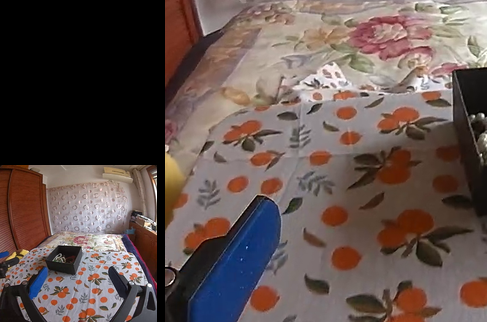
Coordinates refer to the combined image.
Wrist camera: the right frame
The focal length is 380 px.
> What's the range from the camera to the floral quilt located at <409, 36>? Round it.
The range from the camera to the floral quilt located at <409, 36> is 111 centimeters.
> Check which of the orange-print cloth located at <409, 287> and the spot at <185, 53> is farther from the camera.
Of the orange-print cloth located at <409, 287> and the spot at <185, 53>, the more remote from the camera is the spot at <185, 53>.
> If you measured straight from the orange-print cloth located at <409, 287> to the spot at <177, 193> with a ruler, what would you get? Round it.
The orange-print cloth located at <409, 287> and the spot at <177, 193> are 41 centimeters apart.
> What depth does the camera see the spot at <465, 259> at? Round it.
The range from the camera to the spot at <465, 259> is 24 centimeters.
